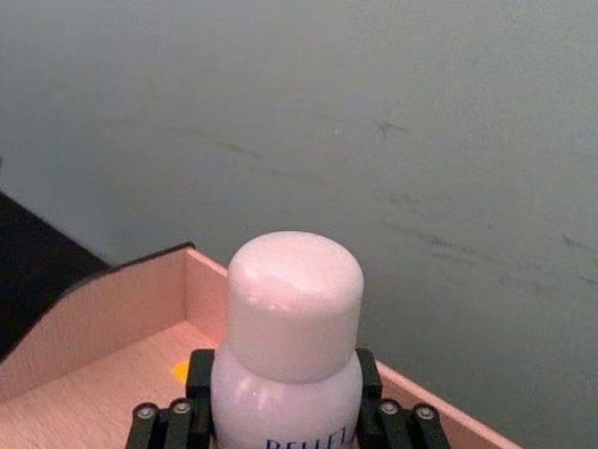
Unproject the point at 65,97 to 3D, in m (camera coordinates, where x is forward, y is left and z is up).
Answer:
(0.533, 0.248, 0.135)

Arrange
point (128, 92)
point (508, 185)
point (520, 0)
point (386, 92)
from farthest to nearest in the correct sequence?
point (128, 92) > point (386, 92) > point (508, 185) > point (520, 0)

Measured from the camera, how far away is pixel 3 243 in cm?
58.7

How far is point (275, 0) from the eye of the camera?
0.33 metres

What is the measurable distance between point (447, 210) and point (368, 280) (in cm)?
7.7

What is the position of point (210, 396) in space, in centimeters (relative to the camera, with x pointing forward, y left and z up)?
(14.4, 2.4, -4.7)

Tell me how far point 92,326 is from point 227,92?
0.19 meters

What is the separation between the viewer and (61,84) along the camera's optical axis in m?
0.53

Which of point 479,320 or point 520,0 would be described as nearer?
point 520,0

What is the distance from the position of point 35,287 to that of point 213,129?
0.27 meters

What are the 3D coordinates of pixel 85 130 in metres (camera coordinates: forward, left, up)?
(0.526, 0.222, 0.098)

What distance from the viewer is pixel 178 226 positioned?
0.47m

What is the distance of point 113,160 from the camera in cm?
50.8

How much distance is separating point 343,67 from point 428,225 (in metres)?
0.11

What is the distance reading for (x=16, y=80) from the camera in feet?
1.96

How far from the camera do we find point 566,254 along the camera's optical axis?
266 mm

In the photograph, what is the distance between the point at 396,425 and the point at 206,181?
1.034ft

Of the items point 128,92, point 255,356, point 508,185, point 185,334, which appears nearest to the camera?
point 255,356

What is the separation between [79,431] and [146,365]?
0.06m

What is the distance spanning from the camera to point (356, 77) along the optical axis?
0.31 meters

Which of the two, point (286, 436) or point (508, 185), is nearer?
point (286, 436)

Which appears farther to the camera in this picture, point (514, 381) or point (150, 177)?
point (150, 177)

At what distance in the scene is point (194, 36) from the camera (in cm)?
38.3
